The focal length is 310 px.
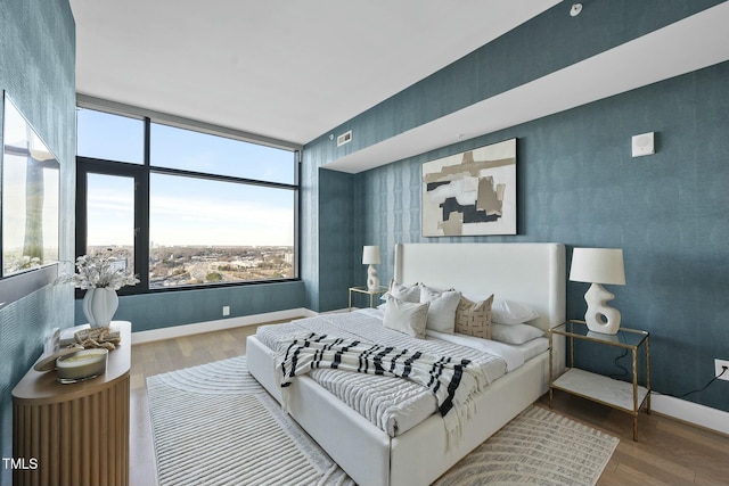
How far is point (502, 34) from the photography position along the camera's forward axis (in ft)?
8.00

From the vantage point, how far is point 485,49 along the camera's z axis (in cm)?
256

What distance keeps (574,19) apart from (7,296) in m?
3.31

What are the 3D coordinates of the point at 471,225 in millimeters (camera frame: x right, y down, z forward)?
(1194, -192, 3441)

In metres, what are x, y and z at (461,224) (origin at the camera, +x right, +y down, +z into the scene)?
(1.12, -0.21, 3.53)

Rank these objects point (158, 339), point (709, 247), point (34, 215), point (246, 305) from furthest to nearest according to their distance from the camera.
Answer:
point (246, 305) → point (158, 339) → point (709, 247) → point (34, 215)

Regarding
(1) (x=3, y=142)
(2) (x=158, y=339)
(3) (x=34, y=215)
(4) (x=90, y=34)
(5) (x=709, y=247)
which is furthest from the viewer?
(2) (x=158, y=339)

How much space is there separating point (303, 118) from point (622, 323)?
404 centimetres

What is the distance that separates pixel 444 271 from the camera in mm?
3549

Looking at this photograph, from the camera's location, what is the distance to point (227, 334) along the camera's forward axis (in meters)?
4.21

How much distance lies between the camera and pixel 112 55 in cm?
274

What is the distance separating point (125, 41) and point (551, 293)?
4204mm

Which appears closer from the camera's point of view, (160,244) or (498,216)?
(498,216)

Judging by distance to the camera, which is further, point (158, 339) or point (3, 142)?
point (158, 339)

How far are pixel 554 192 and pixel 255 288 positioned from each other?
13.4 ft

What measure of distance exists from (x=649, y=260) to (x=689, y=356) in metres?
0.71

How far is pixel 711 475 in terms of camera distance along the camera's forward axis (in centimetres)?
169

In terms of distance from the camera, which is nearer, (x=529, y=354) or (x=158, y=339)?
(x=529, y=354)

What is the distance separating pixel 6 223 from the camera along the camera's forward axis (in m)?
1.11

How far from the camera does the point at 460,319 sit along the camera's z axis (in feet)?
8.80

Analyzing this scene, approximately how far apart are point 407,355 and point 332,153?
3.27m

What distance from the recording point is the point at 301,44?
8.52 feet

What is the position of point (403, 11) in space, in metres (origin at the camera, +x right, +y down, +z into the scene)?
(0.29, -1.68, 2.23)
